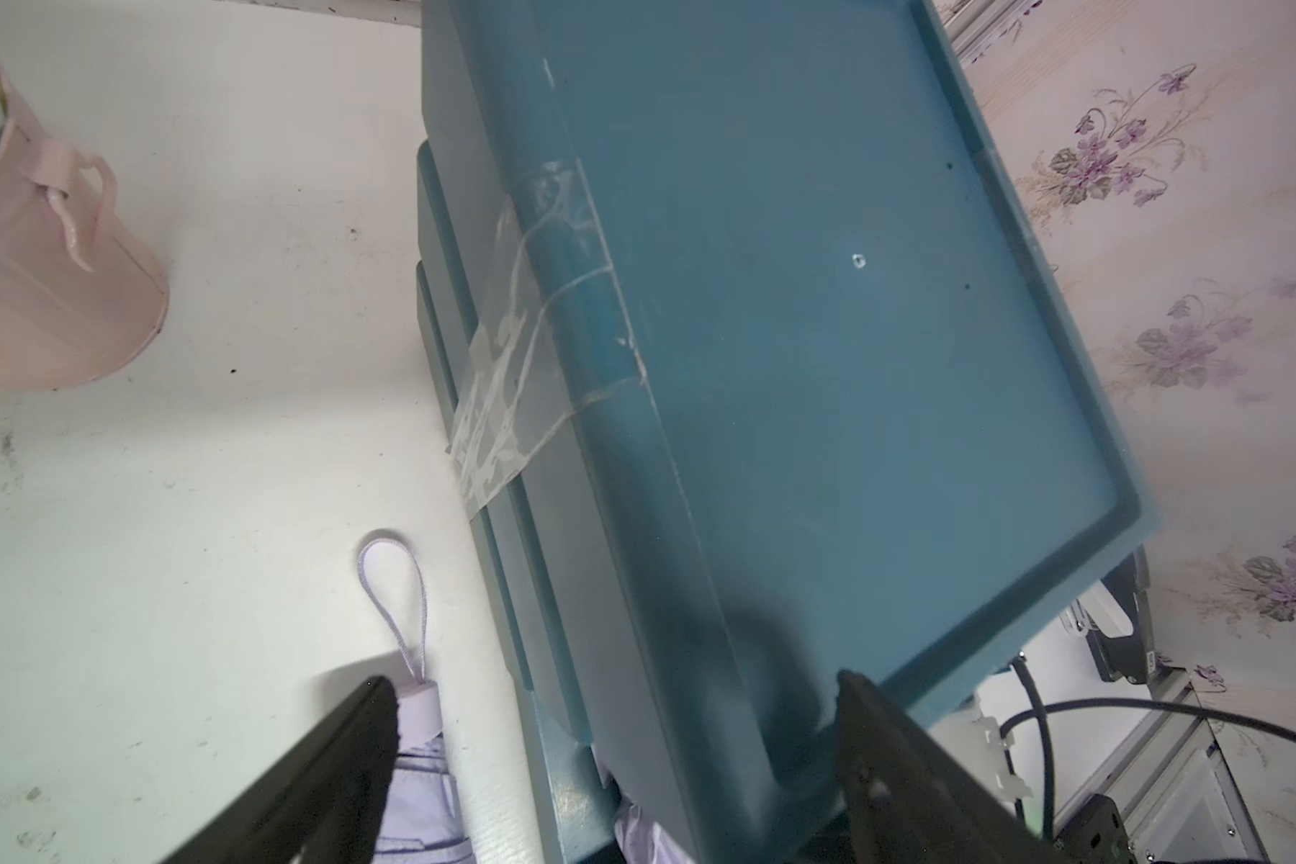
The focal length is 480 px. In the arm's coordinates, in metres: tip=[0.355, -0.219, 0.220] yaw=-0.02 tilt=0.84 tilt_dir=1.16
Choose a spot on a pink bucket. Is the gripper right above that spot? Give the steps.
Pink bucket: at (53, 289)
Going straight down, the gripper lands at: (623, 700)
Gap right in the picture ≈ -0.186 m
Gap up in the picture ≈ 0.127 m
Picture right, in the arm's axes = (cos(yaw), sin(yaw)) = (cos(-0.02), sin(-0.02)) = (1.000, -0.020)
Picture up, in the arm's axes = (-sin(yaw), cos(yaw)) = (0.020, 1.000)
Move = gap right * picture right + gap up * picture up = -0.186 * (1.000, -0.020) + 0.127 * (0.020, 1.000) = (-0.183, 0.131) m
Target = tip + move = (0.355, -0.219) + (-0.183, 0.131) = (0.172, -0.088) m
Distance to move = sqrt((-0.183)^2 + 0.131^2) = 0.225 m
Lined up (within 0.02 m)? 0.225 >= 0.02, so no
